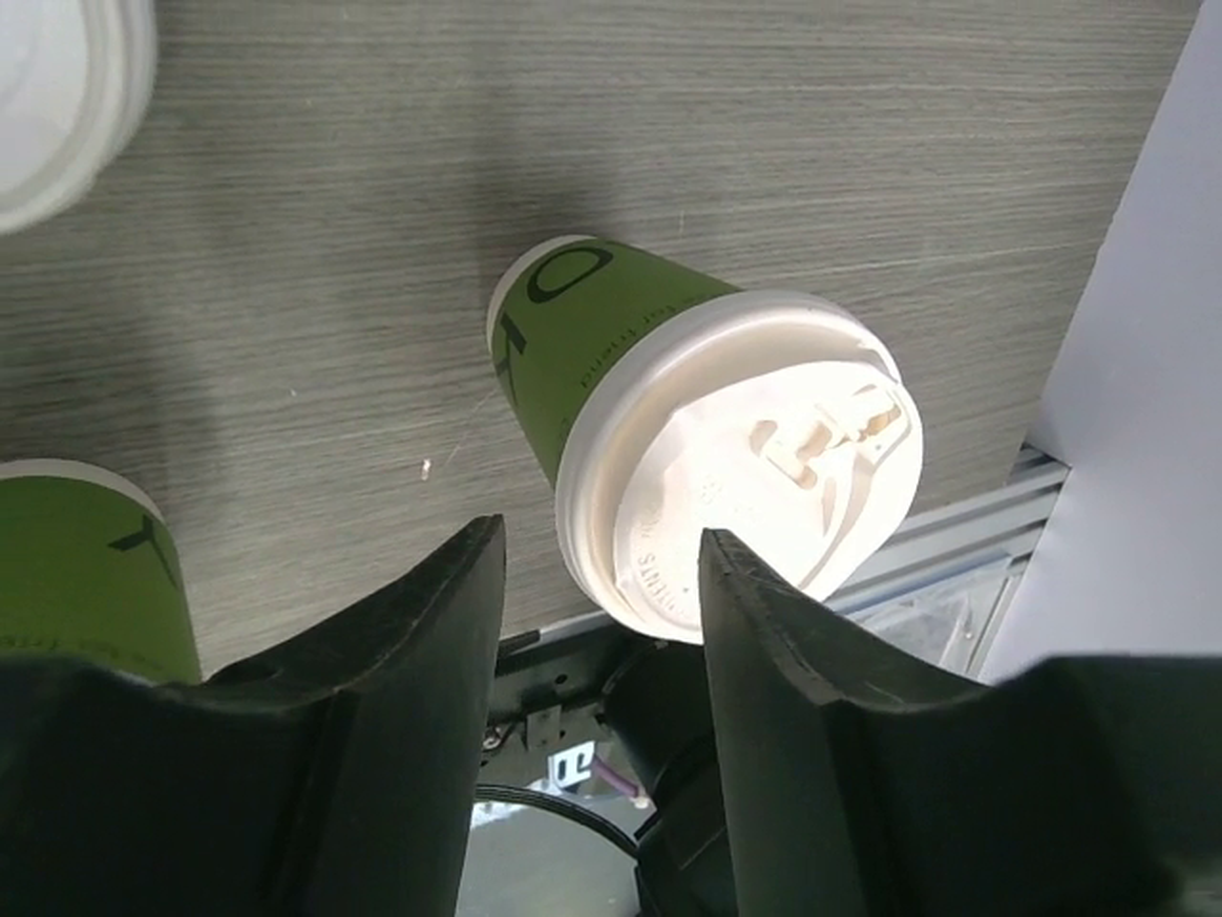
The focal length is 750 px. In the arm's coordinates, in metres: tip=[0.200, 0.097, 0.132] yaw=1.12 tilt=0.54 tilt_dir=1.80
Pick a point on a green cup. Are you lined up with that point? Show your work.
Green cup: at (90, 577)
Spot straight below the gripper: (573, 510)
Offset right in the picture ≈ -0.101 m
Offset up in the picture ≈ -0.020 m
Picture right, in the arm's axes = (cos(yaw), sin(yaw)) = (cos(1.12), sin(1.12)) = (0.436, 0.900)
Picture up, in the arm's axes = (-sin(yaw), cos(yaw)) = (-0.900, 0.436)
Move = offset right · picture right + offset up · picture up = -0.101 · (0.436, 0.900) + (-0.020) · (-0.900, 0.436) = (-0.026, -0.100) m
New position = tip + move = (0.200, 0.097) + (-0.026, -0.100) = (0.174, -0.003) m
Distance to move = √((-0.026)² + (-0.100)²) = 0.103 m
Lined up (within 0.02 m)? 0.103 ≥ 0.02, so no
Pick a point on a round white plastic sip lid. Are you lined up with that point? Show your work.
Round white plastic sip lid: at (760, 419)
Spot straight below the gripper: (573, 510)
Offset right in the picture ≈ 0.040 m
Offset up in the picture ≈ 0.017 m
Picture right, in the arm's axes = (cos(yaw), sin(yaw)) = (cos(1.12), sin(1.12)) = (0.436, 0.900)
Picture up, in the arm's axes = (-sin(yaw), cos(yaw)) = (-0.900, 0.436)
Move = offset right · picture right + offset up · picture up = 0.040 · (0.436, 0.900) + 0.017 · (-0.900, 0.436) = (0.002, 0.043) m
New position = tip + move = (0.200, 0.097) + (0.002, 0.043) = (0.202, 0.140) m
Distance to move = √(0.002² + 0.043²) = 0.043 m
Lined up (within 0.02 m)? 0.043 ≥ 0.02, so no
